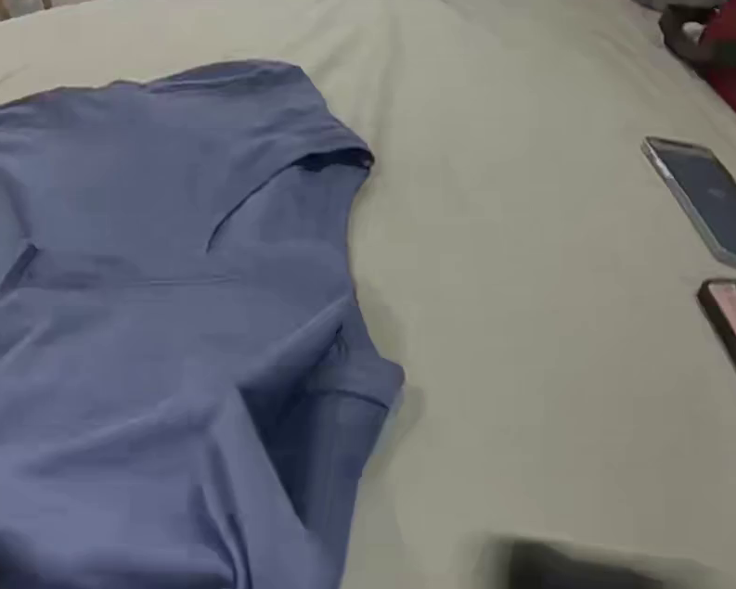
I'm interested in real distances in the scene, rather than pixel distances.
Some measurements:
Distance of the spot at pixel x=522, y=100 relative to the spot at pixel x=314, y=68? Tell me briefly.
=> Around 0.191 meters.
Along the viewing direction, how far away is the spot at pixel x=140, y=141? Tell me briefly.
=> It's roughly 0.349 meters from the lens.
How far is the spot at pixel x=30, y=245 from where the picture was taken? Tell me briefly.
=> Its depth is about 0.256 meters.
